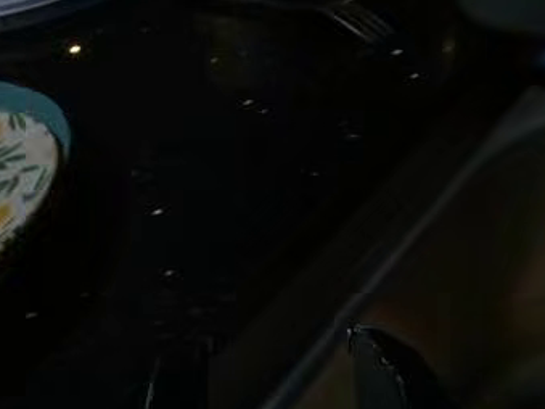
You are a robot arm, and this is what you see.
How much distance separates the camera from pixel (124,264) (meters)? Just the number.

0.217

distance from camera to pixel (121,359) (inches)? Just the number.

7.1

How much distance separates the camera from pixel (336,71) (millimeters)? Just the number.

322

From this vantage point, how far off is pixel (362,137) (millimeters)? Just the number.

271

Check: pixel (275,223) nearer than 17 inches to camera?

Yes.

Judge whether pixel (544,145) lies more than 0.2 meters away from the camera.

Yes.

